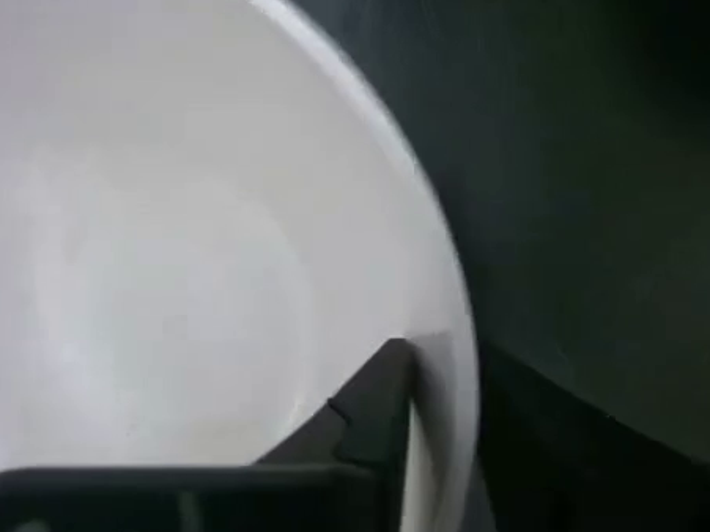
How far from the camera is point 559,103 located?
176 mm

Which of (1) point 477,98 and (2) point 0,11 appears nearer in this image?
(2) point 0,11

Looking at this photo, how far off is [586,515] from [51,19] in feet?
0.499

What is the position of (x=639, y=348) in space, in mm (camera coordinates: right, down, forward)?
(104, 30, 177)

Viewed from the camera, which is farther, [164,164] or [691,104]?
[691,104]

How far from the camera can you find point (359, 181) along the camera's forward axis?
0.116 m

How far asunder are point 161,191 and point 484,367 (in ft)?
0.338

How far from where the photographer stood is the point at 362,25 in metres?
0.184

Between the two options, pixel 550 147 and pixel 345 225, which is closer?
pixel 345 225

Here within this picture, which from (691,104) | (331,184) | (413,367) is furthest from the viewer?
(691,104)

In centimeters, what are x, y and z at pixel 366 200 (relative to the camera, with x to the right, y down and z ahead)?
(0.3, -1.5, 11.6)

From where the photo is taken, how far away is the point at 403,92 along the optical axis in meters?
0.183

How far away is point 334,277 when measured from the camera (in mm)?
130

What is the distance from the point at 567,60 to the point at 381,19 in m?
0.067

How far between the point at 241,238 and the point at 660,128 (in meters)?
0.147

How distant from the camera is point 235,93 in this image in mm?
125

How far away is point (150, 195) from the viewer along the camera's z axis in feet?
0.483

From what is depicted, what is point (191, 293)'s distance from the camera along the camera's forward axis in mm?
149

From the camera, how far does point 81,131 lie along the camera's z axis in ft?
0.473

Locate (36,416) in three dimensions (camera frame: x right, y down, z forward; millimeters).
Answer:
(-90, 43, 150)

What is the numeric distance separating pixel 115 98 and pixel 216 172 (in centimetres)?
3.1

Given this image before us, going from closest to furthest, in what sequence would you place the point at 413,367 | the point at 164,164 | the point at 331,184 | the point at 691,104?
1. the point at 413,367
2. the point at 331,184
3. the point at 164,164
4. the point at 691,104
